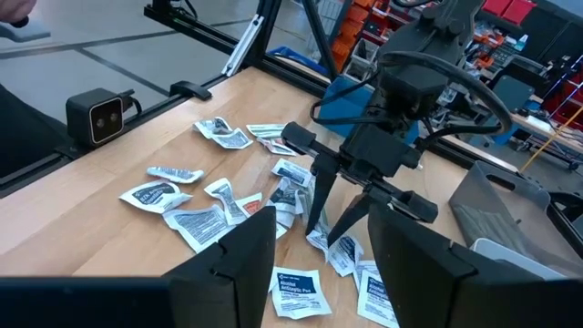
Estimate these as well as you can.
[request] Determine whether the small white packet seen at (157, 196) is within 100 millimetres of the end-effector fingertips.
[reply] no
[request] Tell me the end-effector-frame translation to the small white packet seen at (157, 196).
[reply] left by 143 millimetres, down by 73 millimetres, forward by 160 millimetres
